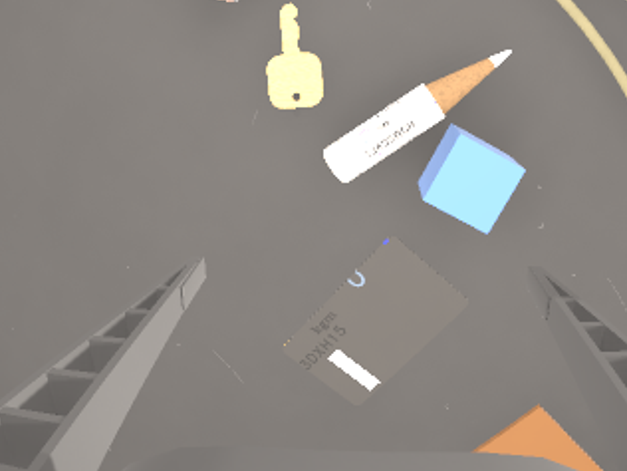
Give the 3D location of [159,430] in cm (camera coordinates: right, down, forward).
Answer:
(-9.4, 11.6, 33.1)

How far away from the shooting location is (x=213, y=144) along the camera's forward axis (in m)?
0.272

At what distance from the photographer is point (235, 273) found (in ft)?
0.959

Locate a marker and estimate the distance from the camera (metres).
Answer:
(403, 120), 0.242 metres

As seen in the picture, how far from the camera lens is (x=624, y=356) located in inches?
4.46

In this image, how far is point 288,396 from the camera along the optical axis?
313mm

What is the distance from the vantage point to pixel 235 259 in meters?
0.290

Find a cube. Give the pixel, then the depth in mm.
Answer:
[469,179], 233 mm

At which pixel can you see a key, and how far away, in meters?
(294, 68), 0.254 meters

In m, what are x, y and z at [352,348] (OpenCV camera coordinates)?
(0.020, 0.058, 0.298)

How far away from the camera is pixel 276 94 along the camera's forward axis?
0.848 ft

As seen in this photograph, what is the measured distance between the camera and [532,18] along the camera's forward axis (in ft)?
0.778

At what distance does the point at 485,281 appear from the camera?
11.01 inches
